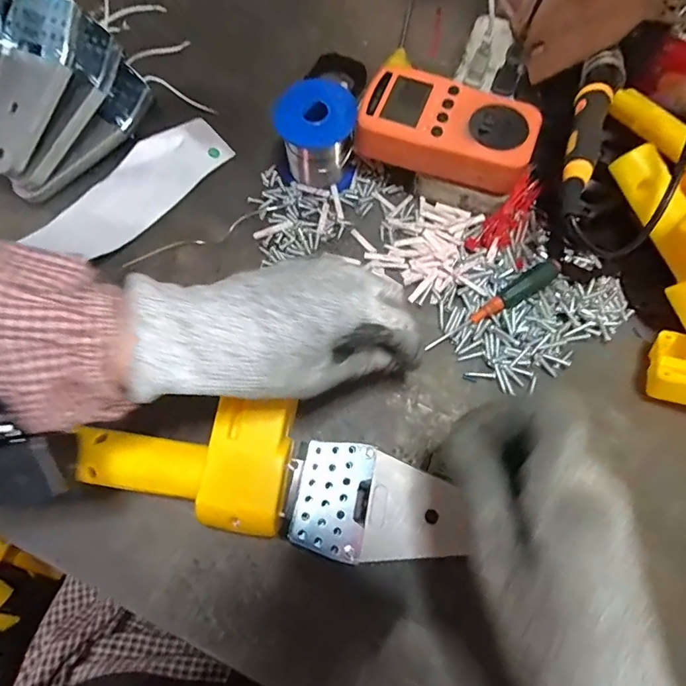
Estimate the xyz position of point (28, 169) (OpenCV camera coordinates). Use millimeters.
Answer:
(-246, -136, 356)

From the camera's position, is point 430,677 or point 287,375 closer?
point 287,375

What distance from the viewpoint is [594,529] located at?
16.8 centimetres

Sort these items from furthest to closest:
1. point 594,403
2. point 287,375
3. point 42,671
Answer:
point 42,671
point 594,403
point 287,375

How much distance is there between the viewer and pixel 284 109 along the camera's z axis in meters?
0.35

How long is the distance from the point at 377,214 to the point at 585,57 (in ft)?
0.64

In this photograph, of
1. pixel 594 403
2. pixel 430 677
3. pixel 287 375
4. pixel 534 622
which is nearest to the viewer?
pixel 534 622

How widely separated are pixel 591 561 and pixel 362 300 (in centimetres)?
14.1

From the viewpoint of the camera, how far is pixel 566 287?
0.34 meters

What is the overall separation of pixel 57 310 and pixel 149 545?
187 millimetres

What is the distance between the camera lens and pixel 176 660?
1.280 ft

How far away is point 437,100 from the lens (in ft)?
1.09

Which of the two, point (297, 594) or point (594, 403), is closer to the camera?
point (297, 594)

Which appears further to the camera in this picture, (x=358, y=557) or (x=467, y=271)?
(x=467, y=271)

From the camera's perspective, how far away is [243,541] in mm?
299

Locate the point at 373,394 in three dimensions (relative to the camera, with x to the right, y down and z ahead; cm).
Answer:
(2.2, 3.8, 33.5)

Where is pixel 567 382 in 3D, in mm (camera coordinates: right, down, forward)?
(165, 29, 334)

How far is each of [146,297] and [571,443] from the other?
0.19 m

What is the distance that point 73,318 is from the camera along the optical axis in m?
0.19

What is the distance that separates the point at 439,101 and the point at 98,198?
0.28 metres

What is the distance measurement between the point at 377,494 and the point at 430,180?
241 millimetres

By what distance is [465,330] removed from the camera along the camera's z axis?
1.124 feet

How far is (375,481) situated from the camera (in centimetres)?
29.1
